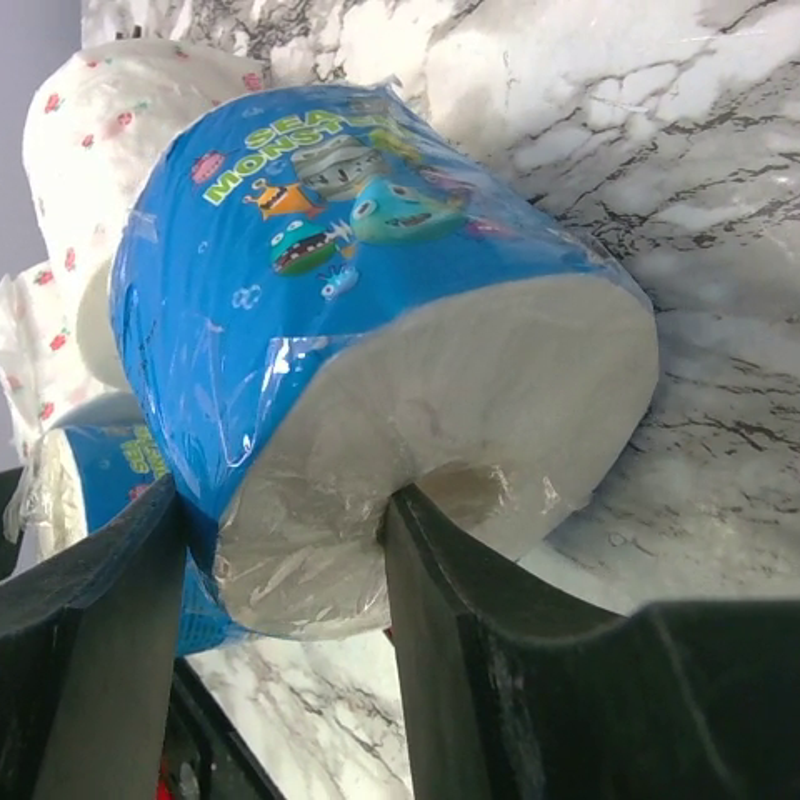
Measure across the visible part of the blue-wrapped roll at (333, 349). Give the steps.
Real size ≈ 9.3 cm
Edges: (157, 440), (563, 232)
Apparent size = √((563 − 157)² + (440 − 232)²) = 456 px
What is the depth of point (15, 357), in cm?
34.7
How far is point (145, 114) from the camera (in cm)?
24.8
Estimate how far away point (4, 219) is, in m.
0.637
